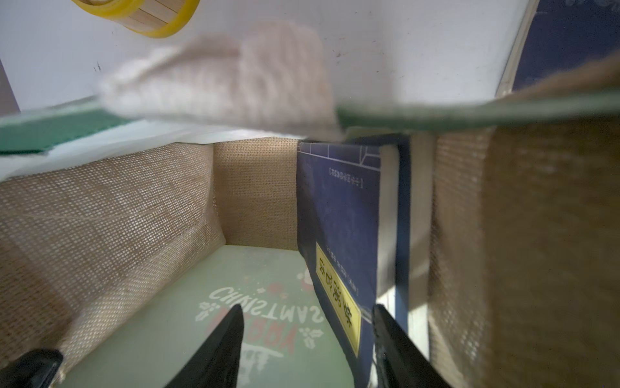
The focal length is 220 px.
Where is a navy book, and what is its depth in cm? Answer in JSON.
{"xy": [347, 175], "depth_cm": 12.5}
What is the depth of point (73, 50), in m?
0.334
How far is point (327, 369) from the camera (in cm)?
14.7
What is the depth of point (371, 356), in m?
0.113
